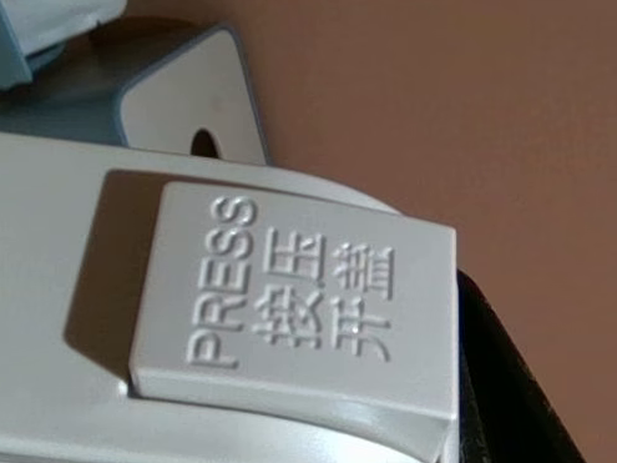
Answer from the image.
What is the Euclidean distance between the surface at (587, 160) and the surface at (146, 33), in m? -> 0.236 meters
Which is nearest the camera out of the surface at (556, 66) and the surface at (591, 439)? -> The surface at (556, 66)
Less than 0.25 meters between the lens and the surface at (478, 107)? (Y/N) -> N
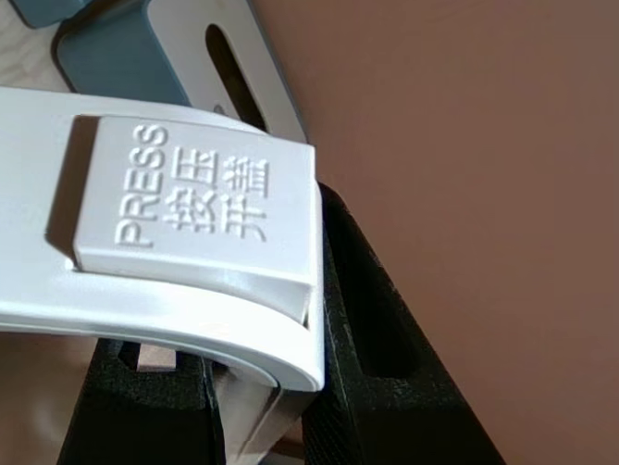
What is the Euclidean distance between the surface at (260, 83) and the surface at (353, 60), in m? -> 0.073 meters
Which is nearest the camera out of the surface at (157, 48) and the surface at (436, 21)? -> The surface at (157, 48)
Less than 0.5 meters between the lens and the surface at (61, 44)? (Y/N) -> Y
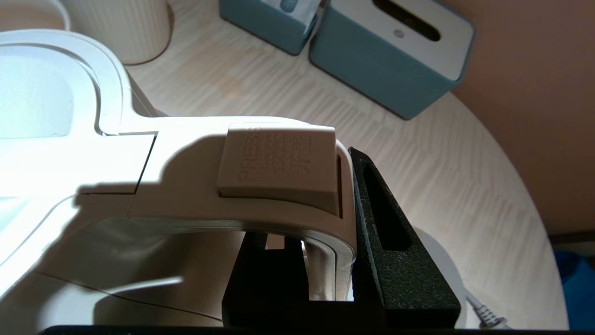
What is the Euclidean distance between the surface at (528, 287) and the surface at (395, 129), in m? -> 0.248 meters
Which is nearest the camera out of the surface at (396, 23) and the surface at (549, 129)? -> The surface at (396, 23)
Less than 0.8 meters between the lens and the surface at (395, 129)? (Y/N) -> Y
